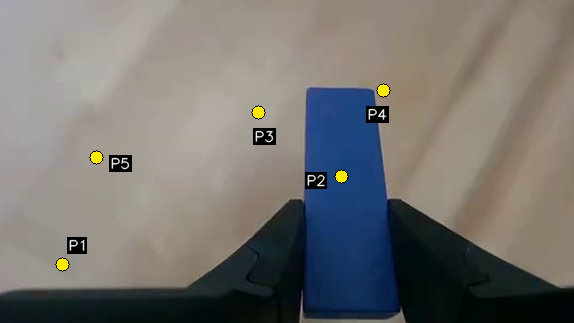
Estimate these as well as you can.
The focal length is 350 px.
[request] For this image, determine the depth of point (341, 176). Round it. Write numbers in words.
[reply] eleven centimetres
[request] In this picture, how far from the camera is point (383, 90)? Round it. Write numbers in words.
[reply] twenty-four centimetres
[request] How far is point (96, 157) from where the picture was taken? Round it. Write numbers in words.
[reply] twenty-two centimetres
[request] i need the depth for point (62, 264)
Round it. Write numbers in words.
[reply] twenty-two centimetres
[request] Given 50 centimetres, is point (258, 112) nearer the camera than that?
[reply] yes
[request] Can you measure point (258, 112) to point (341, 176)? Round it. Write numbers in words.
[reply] fourteen centimetres
